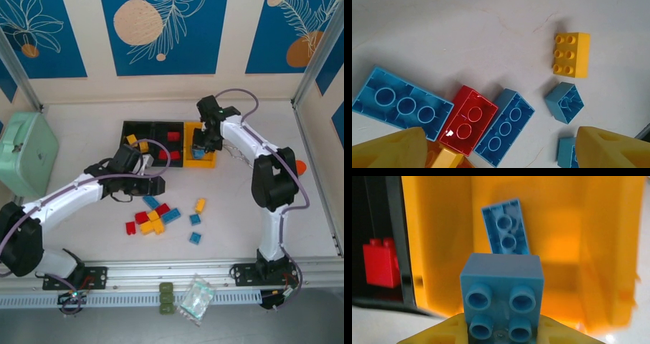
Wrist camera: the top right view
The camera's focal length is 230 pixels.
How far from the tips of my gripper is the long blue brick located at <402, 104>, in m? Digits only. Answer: 0.097
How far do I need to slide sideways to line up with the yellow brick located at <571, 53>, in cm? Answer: right: 7.5
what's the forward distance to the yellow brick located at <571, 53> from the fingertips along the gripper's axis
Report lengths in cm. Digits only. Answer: 14.5
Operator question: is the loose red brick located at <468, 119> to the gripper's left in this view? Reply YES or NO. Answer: YES
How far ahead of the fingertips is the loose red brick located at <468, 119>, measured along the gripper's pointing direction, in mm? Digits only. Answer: 75
